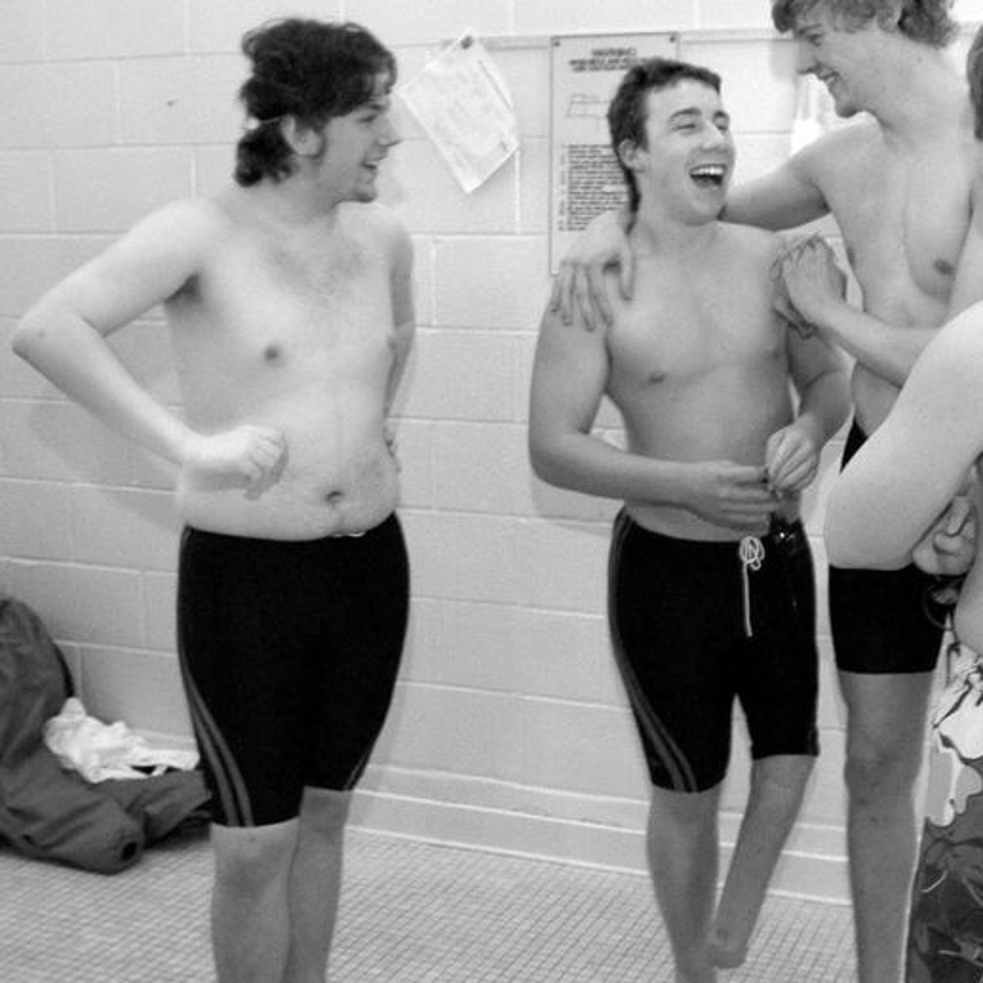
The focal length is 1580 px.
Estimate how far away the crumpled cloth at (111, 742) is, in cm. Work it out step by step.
Edges: (60, 708), (195, 769)
True size ≈ 33.1 cm
Size in pixels = √((195 - 60)² + (769 - 708)²) = 148 px
Distance = focal length × true size / size in pixels = 1580 × 33.1 / 148 = 353.4 cm
